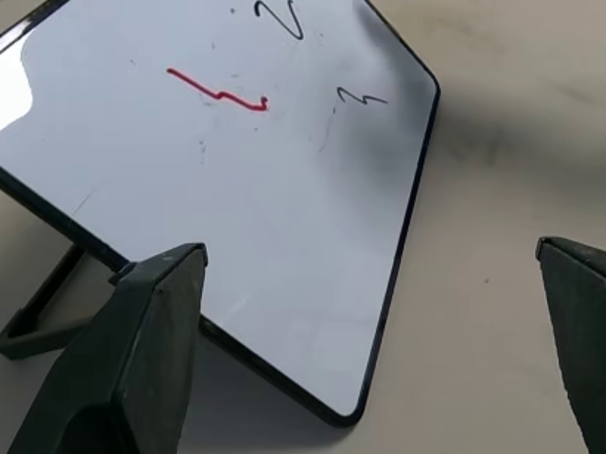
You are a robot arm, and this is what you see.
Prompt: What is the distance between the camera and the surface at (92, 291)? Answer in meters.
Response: 0.297 m.

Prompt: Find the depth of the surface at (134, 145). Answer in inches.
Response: I'd estimate 9.5 in.

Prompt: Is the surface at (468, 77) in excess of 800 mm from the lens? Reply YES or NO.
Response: NO

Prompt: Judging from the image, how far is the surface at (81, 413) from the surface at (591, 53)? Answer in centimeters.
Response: About 52.7 cm apart.

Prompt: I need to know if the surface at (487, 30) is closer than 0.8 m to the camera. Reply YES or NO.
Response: YES

